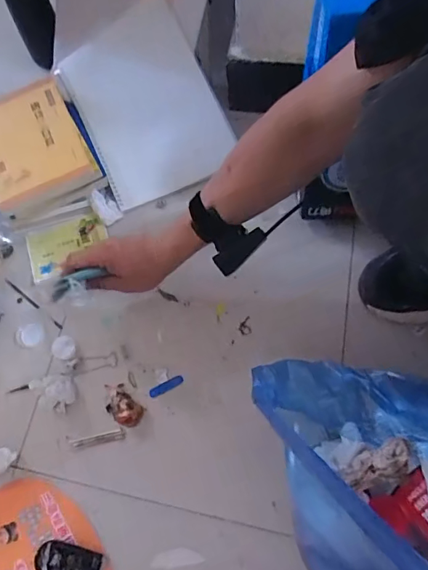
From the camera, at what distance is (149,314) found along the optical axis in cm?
64.1

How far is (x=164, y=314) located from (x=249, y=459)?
217 millimetres

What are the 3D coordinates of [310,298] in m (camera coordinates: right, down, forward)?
(0.131, 0.018, 0.639)

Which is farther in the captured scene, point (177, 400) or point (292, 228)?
point (292, 228)

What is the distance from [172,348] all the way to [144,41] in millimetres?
448

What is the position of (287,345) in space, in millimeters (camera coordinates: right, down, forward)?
(99, 81, 626)

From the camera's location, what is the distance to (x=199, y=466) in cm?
57.6

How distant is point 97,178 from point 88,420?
33.8cm

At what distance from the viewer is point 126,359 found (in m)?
0.616

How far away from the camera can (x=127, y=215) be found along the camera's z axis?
0.688m

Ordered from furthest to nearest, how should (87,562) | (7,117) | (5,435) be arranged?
(7,117) > (5,435) > (87,562)

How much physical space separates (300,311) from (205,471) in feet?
0.787

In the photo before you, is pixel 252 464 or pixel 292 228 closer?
pixel 252 464

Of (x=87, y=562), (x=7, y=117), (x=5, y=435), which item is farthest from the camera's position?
(x=7, y=117)

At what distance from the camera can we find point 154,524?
548 mm

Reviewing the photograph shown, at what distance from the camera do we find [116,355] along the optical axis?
0.623m

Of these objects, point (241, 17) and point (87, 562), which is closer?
point (87, 562)

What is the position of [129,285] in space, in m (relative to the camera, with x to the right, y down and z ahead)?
(-0.105, 0.000, 0.564)

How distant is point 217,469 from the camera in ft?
1.884

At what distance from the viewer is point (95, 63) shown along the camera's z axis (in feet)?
2.240

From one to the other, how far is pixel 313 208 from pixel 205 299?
19.3cm

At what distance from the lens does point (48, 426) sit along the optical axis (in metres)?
0.593

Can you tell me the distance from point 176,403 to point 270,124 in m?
0.360
